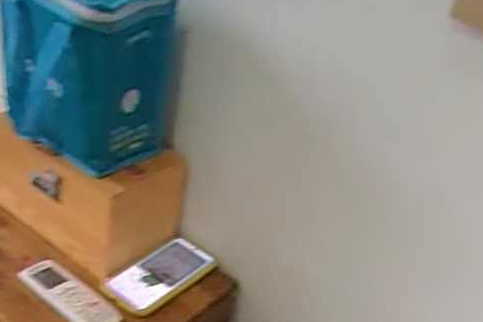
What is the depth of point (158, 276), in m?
0.86
